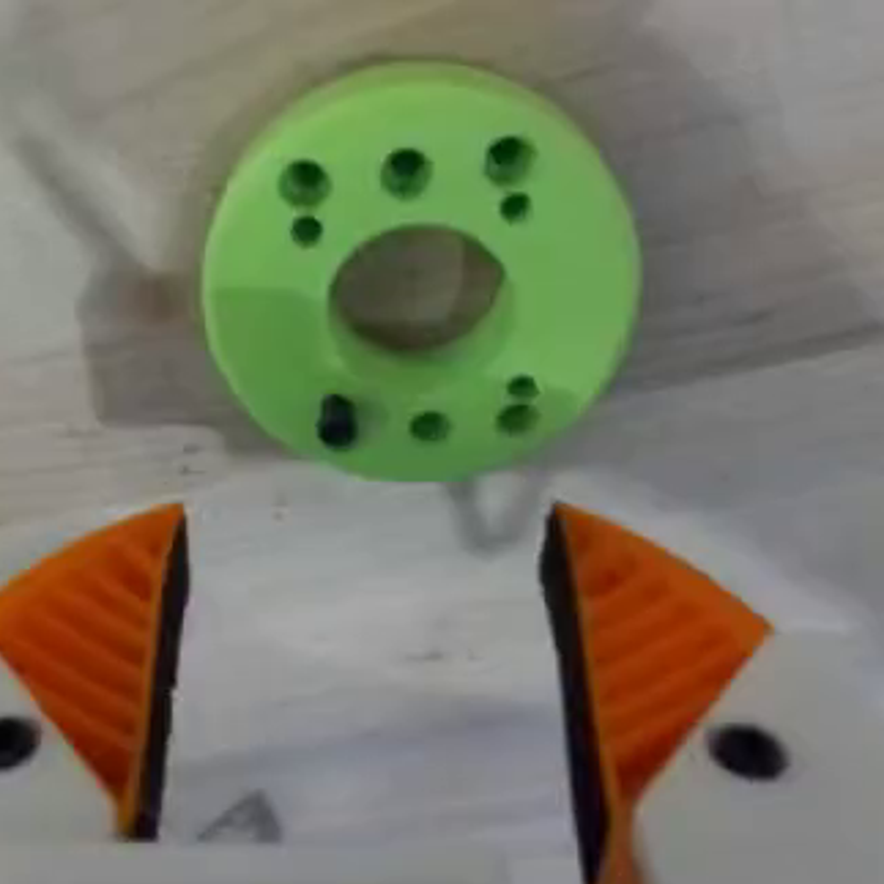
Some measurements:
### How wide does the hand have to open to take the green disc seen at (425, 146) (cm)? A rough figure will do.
That'd be about 9 cm.

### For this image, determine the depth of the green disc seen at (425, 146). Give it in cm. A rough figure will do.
Close to 18 cm.

